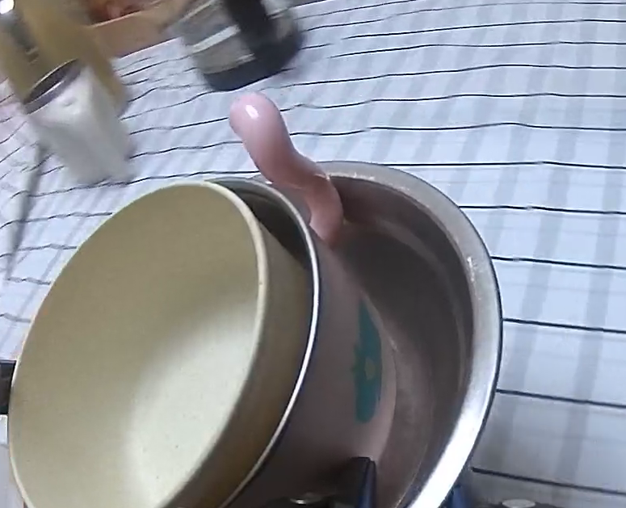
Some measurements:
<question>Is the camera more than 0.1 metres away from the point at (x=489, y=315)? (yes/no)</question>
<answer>yes</answer>
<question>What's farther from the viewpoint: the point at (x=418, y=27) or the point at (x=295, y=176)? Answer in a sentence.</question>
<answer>Of the point at (x=418, y=27) and the point at (x=295, y=176), the one sitting further away is the point at (x=418, y=27).</answer>
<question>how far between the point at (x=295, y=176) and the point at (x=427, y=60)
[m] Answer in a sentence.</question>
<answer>As the crow flies, the point at (x=295, y=176) to the point at (x=427, y=60) is 0.439 metres.</answer>
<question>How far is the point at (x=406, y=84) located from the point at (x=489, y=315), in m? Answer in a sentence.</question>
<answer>The actual distance between the point at (x=406, y=84) and the point at (x=489, y=315) is close to 0.452 metres.</answer>
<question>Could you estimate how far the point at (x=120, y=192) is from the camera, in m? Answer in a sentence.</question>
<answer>The z-distance from the camera to the point at (x=120, y=192) is 0.636 metres.</answer>
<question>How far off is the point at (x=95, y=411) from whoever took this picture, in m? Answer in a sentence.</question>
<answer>The scene depth at the point at (x=95, y=411) is 0.194 metres.</answer>
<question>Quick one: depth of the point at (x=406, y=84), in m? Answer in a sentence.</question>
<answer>Looking through the camera, the point at (x=406, y=84) is about 0.550 metres away.</answer>
